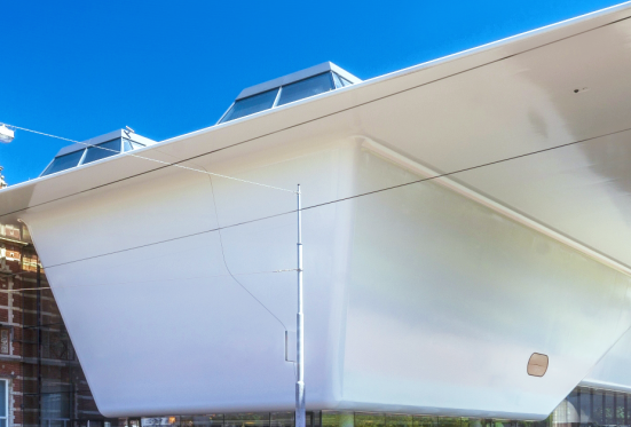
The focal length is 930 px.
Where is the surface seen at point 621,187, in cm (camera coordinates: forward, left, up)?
(3270, -1071, 93)

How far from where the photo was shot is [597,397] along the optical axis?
52.1 m

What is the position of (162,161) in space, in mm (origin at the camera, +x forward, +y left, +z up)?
(31248, 5180, 1745)

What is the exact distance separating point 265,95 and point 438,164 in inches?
307

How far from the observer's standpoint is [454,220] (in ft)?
111

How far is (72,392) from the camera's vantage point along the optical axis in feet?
151

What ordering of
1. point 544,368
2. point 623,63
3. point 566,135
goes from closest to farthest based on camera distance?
point 623,63 → point 566,135 → point 544,368

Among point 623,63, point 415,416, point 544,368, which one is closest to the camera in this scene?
point 623,63

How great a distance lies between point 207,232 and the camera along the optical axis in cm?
3266

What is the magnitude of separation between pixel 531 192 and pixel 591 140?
6592 mm

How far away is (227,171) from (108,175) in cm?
429

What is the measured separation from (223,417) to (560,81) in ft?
62.0

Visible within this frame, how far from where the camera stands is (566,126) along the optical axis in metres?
26.5

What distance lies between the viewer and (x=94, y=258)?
36.5 m

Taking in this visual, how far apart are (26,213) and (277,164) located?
1273 centimetres

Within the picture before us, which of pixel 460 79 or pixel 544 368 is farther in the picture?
pixel 544 368

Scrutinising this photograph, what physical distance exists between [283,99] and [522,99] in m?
11.6

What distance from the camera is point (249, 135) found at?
28.7 meters

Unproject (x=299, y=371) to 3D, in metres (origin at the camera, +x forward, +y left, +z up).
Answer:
(26.61, 0.46, -4.48)

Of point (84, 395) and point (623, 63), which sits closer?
point (623, 63)

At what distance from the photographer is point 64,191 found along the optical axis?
1362 inches

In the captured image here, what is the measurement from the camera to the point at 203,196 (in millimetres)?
32607

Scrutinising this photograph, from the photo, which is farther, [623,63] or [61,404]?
[61,404]
